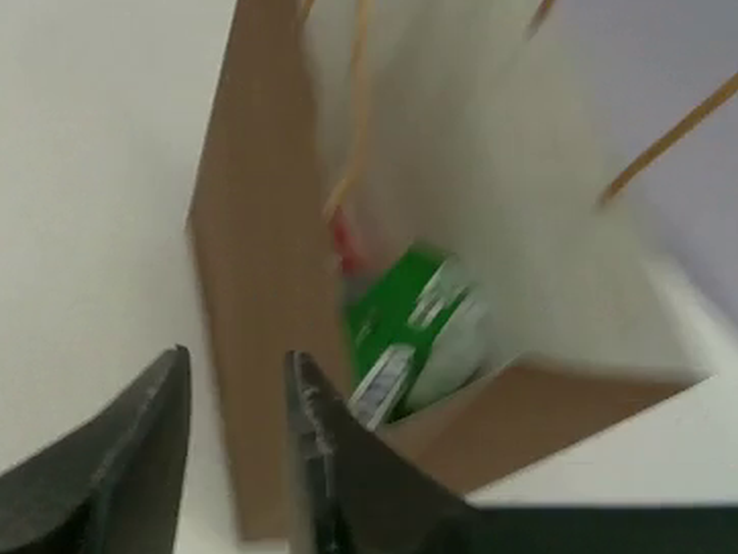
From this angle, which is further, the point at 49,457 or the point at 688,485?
the point at 688,485

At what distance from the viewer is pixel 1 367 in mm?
456

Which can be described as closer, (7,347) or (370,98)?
(370,98)

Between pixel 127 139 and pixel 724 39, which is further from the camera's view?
pixel 127 139

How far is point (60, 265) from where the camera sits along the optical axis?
495 millimetres

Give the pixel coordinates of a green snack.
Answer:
[412, 318]

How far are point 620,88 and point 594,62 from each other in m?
0.025

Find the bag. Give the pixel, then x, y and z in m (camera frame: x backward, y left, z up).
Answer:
[259, 249], at (-0.329, 0.046, 0.011)

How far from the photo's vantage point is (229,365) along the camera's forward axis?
16.49 inches

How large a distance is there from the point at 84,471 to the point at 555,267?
23.0 cm

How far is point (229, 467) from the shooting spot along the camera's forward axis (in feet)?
1.487

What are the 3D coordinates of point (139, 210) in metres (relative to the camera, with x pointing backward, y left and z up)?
(-0.527, 0.155, 0.045)

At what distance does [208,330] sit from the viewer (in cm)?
47.6

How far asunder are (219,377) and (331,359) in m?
0.220

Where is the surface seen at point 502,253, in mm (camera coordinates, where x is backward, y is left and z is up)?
(-324, -52, 9)

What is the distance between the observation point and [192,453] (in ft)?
1.522

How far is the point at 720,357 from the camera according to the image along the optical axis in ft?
1.947

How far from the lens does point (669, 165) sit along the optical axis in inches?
21.81

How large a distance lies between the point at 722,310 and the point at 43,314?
1.491 feet
